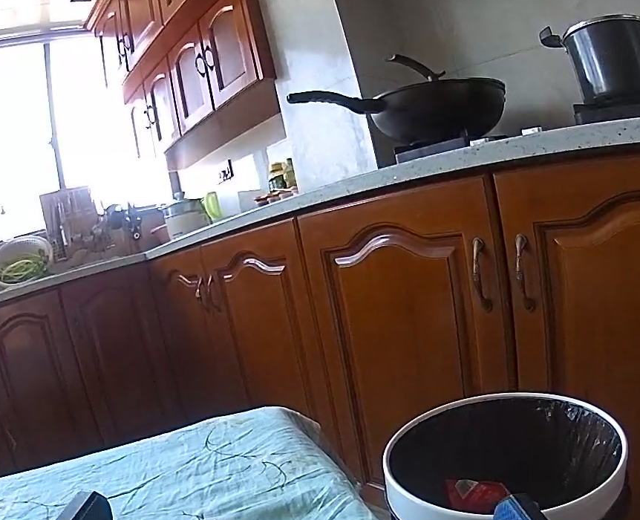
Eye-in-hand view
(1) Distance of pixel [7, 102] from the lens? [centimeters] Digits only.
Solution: 192.6
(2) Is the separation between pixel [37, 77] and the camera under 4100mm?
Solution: Yes.
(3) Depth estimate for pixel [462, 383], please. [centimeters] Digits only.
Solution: 72.4
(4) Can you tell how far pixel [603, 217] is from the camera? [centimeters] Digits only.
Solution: 52.0
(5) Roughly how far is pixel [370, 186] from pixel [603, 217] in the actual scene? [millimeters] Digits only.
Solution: 389
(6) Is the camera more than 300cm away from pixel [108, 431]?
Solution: No.
